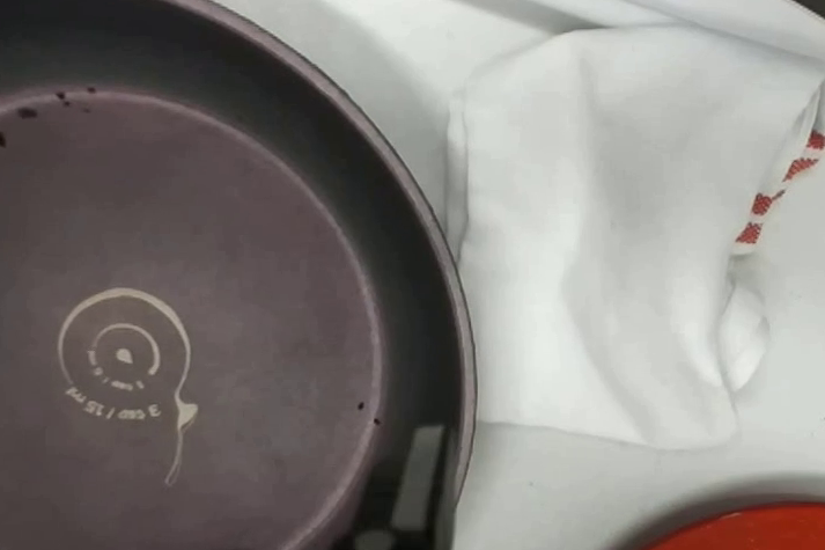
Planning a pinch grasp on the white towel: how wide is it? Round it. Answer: 0.14m.
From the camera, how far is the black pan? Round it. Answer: 0.38m.
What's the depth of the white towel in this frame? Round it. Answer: 0.38m.
